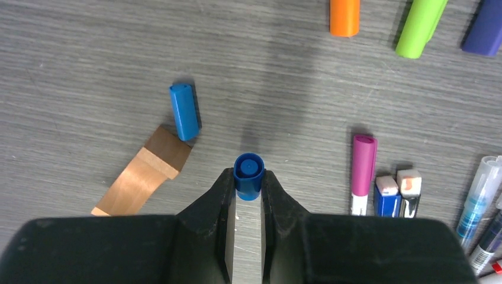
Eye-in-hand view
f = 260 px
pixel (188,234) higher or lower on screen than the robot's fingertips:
lower
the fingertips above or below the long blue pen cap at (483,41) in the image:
below
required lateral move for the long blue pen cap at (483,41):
right
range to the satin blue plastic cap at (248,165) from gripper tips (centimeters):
2.1
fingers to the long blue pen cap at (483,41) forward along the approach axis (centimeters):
2.5
